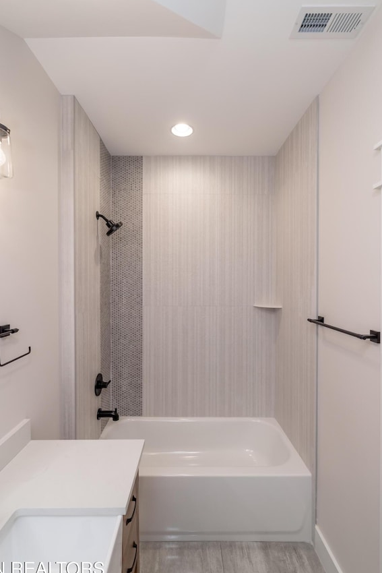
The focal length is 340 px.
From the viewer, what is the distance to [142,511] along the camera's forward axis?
2058mm

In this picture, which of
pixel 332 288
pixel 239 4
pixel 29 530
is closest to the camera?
pixel 29 530

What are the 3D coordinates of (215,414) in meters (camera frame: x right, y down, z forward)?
(0.21, 1.06, 2.89)

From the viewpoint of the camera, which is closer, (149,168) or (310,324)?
(310,324)

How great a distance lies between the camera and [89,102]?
1.93m

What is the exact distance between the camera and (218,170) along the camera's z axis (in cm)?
282

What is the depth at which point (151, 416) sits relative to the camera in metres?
2.88

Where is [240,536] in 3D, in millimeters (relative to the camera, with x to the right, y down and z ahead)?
(289, 1473, 2081)

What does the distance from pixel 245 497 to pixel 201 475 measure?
29cm

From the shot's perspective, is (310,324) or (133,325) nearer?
(310,324)

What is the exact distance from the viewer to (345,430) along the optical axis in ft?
5.28

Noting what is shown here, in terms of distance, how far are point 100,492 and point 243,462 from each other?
1909 mm

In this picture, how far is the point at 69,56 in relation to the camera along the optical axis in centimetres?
151

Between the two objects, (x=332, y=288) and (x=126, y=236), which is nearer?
(x=332, y=288)

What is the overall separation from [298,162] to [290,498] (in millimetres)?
2070

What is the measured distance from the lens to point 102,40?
140 cm

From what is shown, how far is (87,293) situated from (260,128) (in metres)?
1.59

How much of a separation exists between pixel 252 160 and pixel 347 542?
2.53m

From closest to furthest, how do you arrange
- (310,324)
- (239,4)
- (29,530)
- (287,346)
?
(29,530) → (239,4) → (310,324) → (287,346)

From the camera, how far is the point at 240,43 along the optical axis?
1.44 meters

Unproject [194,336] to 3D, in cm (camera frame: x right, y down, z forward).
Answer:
(3, 41, 286)

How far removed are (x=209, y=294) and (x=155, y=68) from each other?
170 centimetres

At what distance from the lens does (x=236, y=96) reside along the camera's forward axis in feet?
6.13
